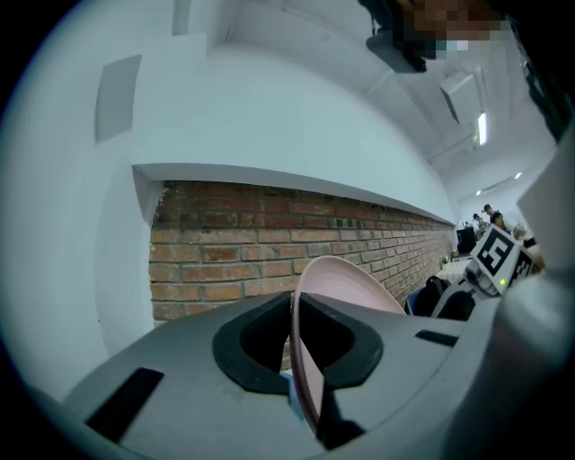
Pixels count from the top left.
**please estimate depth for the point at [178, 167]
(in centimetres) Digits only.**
28.4

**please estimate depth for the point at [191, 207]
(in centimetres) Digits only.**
39.1

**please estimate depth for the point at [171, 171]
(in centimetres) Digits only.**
29.1

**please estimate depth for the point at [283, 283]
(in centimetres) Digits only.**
44.7

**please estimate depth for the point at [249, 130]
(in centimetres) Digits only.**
36.7

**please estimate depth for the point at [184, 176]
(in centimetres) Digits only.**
33.1

